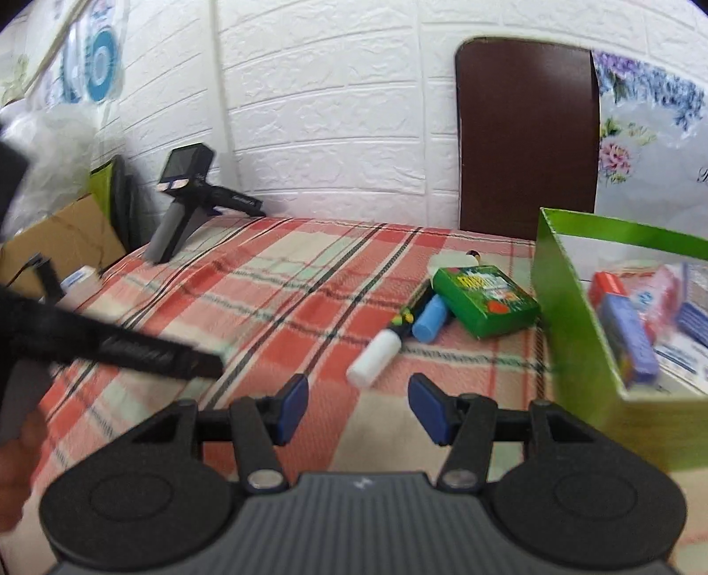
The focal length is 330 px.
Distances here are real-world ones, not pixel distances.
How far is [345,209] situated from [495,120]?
24.5cm

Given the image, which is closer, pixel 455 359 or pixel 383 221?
pixel 455 359

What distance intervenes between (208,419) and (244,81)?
51.3 centimetres

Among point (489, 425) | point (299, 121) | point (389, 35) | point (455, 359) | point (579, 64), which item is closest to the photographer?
point (489, 425)

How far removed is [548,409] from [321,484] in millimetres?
66

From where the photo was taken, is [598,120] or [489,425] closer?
[489,425]

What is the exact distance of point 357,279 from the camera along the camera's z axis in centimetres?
30.5

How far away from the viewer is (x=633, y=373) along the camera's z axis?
0.106 meters

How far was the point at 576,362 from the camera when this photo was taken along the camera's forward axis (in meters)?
0.140

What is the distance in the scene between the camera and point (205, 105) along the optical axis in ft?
1.447

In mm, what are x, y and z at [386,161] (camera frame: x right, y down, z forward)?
(31, -189, 404)

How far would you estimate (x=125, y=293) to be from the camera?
33.5 centimetres

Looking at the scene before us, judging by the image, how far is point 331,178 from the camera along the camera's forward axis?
0.447m

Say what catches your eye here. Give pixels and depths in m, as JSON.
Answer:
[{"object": "small green box", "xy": [485, 301], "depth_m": 0.207}, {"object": "light blue cylinder", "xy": [428, 324], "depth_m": 0.219}, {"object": "open green cardboard box", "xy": [571, 305], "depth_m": 0.156}, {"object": "blue packet", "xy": [631, 345], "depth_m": 0.116}, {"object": "white brick-patterned wall", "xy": [332, 111], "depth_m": 0.390}, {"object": "white-capped marker", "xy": [390, 343], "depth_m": 0.207}]

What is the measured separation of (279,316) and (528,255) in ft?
0.851

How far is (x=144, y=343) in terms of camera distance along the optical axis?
0.110 m

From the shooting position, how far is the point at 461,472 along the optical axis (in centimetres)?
5.9

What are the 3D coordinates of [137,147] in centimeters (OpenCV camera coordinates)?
(-50.8, -35.5, 55.0)
